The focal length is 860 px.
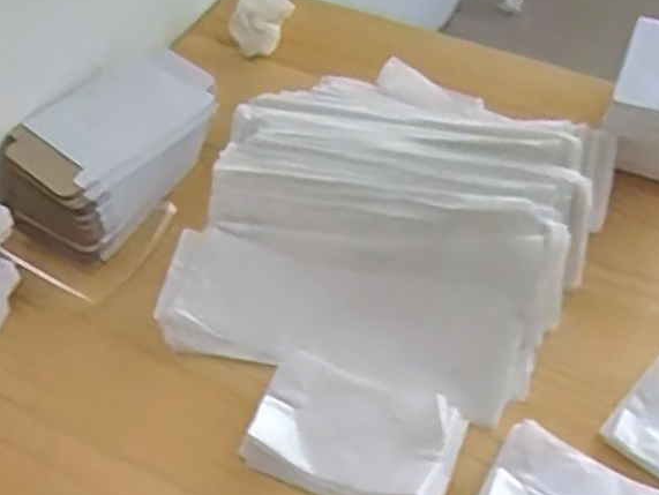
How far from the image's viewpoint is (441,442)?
56.5 centimetres

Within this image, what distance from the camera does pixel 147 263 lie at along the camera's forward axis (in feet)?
2.205

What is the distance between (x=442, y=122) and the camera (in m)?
0.709

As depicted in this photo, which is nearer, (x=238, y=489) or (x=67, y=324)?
(x=238, y=489)

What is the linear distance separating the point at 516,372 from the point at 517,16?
1.161 meters

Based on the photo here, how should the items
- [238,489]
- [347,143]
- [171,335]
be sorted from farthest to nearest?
1. [347,143]
2. [171,335]
3. [238,489]

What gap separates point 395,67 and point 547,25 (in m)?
0.927

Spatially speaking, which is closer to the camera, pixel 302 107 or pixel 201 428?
pixel 201 428

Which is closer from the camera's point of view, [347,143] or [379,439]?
[379,439]

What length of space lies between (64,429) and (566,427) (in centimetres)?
33.8

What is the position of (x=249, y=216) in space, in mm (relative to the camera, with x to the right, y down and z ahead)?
(-60, -23, 644)

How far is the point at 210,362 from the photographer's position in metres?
0.616

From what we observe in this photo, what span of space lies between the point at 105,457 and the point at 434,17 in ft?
4.036

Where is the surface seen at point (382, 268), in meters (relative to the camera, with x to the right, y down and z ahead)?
(0.039, 0.015, 0.634)

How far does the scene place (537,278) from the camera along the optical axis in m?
0.609

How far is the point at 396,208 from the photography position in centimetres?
64.6

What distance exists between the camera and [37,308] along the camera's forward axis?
0.636 meters

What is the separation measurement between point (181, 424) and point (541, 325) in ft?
0.855

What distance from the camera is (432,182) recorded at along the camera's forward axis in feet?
2.139

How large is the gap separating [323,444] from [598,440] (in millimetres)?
184

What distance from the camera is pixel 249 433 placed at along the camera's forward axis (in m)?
0.562

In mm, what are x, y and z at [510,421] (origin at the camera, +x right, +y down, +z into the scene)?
(121, 116, 587)

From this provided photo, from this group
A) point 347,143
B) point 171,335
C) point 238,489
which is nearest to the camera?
point 238,489
